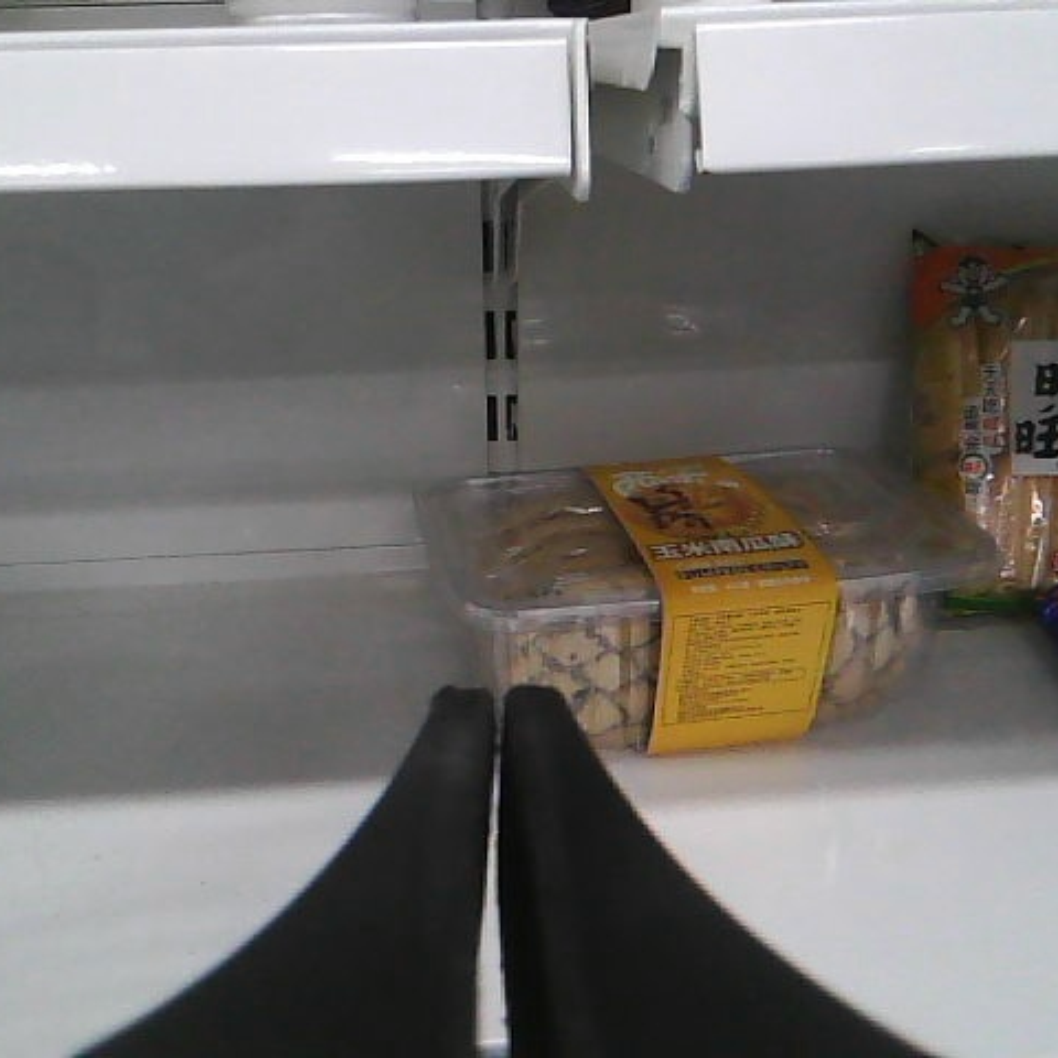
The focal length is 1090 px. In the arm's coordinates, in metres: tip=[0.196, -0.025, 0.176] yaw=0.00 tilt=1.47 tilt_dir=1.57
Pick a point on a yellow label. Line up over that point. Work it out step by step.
Yellow label: at (697, 583)
Where the gripper would land: below the picture
Gap right in the picture ≈ 0.081 m
Gap up in the picture ≈ 0.283 m
Picture right, in the arm's axes = (cos(yaw), sin(yaw)) = (cos(0.00), sin(0.00)) = (1.000, 0.000)
Picture up, in the arm's axes = (-sin(yaw), cos(yaw)) = (0.000, 1.000)
Move = gap right × picture right + gap up × picture up = 0.081 × (1.000, 0.000) + 0.283 × (0.000, 1.000) = (0.081, 0.283) m
Goal = tip + move = (0.196, -0.025) + (0.081, 0.283) = (0.277, 0.258) m
Distance to move = √(0.081² + 0.283²) = 0.294 m
Lined up to begin with (within 0.02 m)? 0.294 ≥ 0.02, so no
